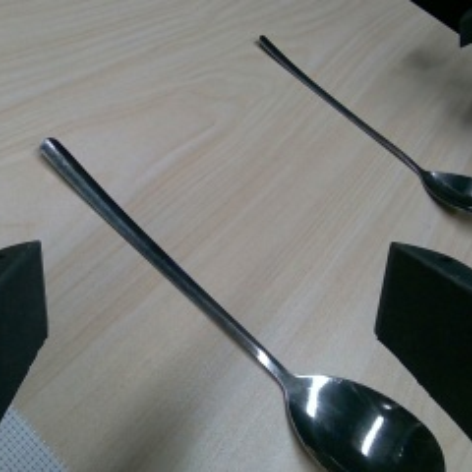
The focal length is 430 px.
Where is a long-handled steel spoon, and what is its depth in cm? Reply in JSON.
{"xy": [360, 435], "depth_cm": 14.2}
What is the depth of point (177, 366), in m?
0.15
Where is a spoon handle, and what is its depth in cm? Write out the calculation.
Pixel: (81, 181)
Edges: (43, 143), (280, 380)
Apparent size = sqrt((280 - 43)**2 + (380 - 143)**2) = 335 px
Physical size ~ 13.1 cm
Depth = focal length * physical size / apparent size = 430 * 13.1 / 335 = 16.8 cm
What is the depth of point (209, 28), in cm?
27.6
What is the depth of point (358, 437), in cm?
14.2
